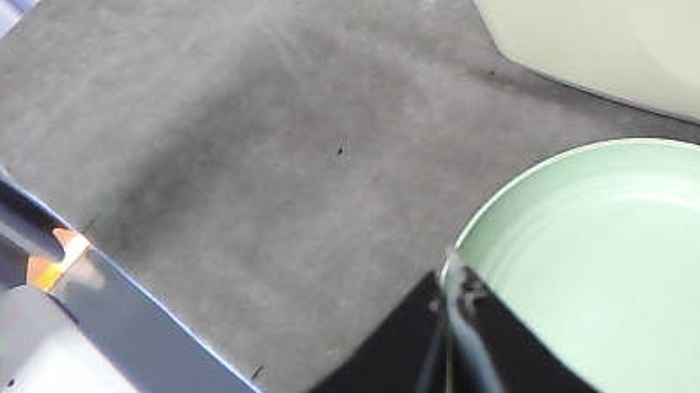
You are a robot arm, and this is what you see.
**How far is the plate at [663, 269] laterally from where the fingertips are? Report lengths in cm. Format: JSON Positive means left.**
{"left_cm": -11.2}

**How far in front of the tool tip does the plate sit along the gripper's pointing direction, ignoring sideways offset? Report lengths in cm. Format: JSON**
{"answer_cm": 25.0}

